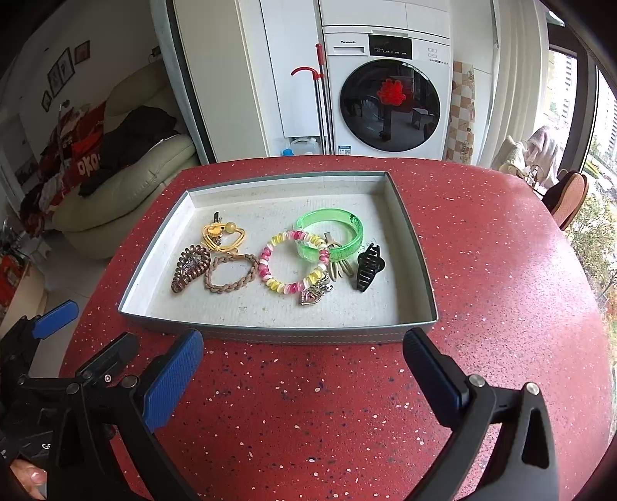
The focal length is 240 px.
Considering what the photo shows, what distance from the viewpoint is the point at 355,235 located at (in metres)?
0.252

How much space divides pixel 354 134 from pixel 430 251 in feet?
3.401

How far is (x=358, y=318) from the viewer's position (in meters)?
0.192

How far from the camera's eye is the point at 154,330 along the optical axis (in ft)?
0.667

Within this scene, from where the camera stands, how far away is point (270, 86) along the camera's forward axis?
91.4 centimetres

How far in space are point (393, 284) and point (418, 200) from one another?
0.151m

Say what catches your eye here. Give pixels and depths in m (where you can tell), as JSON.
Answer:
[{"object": "heart charm", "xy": [308, 296], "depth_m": 0.207}, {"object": "braided band", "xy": [231, 276]}, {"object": "green bangle", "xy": [330, 235]}, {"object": "red table", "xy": [501, 308], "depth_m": 0.172}, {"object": "yellow tie", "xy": [223, 235]}]

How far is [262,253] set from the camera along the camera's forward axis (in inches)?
9.17

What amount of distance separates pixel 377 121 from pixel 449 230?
0.985m

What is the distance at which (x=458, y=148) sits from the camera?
3.200 ft

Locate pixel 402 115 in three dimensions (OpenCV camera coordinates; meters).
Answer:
(0.482, -0.715, 0.903)

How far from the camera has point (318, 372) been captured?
6.70 inches

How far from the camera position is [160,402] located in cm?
6.2

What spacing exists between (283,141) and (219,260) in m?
1.132

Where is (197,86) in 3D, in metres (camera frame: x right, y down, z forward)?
(-0.423, -0.718, 0.690)

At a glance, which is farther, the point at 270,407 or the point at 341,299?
the point at 341,299

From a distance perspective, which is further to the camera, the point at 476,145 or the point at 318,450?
the point at 476,145

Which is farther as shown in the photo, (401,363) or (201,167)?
(201,167)
